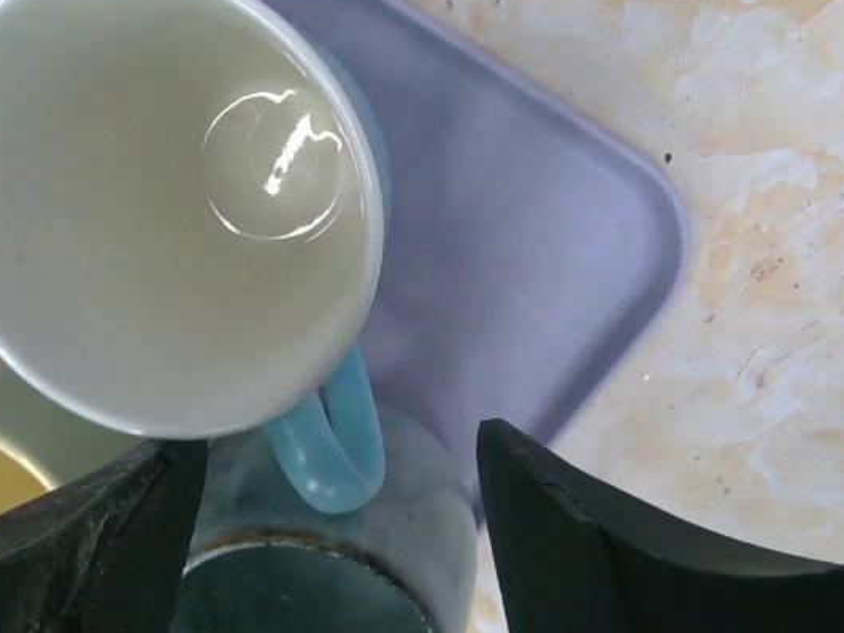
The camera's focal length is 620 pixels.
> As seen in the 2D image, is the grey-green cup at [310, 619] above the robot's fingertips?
No.
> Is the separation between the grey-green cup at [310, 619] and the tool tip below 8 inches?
Yes.
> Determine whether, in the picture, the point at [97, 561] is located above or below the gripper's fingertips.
Below.
